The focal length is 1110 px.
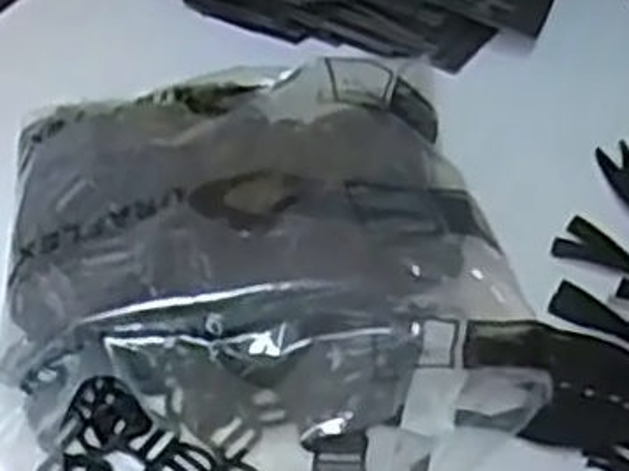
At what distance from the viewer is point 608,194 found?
0.658 meters

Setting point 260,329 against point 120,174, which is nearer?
point 260,329

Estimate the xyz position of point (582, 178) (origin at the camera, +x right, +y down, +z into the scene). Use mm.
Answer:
(158, -33, 668)

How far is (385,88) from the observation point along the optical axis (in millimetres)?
636

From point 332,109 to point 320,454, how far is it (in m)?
0.217

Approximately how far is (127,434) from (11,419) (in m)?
0.057

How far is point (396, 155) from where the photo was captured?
0.636 m

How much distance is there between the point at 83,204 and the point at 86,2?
0.796ft

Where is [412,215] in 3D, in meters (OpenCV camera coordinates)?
(0.049, -0.010, 0.568)

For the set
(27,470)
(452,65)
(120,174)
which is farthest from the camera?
(452,65)

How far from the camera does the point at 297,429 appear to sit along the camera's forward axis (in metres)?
0.548

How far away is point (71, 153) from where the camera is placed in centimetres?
60.9

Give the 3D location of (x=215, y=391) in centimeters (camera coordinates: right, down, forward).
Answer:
(-5.0, 7.8, 55.3)

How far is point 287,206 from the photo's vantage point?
1.881ft

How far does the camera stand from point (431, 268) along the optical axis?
21.52 inches

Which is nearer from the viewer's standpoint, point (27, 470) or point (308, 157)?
point (27, 470)

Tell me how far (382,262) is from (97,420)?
16.1 centimetres

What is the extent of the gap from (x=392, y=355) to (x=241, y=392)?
78mm

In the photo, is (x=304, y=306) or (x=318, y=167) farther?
(x=318, y=167)

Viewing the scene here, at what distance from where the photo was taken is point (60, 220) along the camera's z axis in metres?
0.593

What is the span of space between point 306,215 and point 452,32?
0.237m

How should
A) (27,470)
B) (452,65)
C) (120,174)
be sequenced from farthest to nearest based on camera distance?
(452,65), (120,174), (27,470)

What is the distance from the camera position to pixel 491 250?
22.75 inches
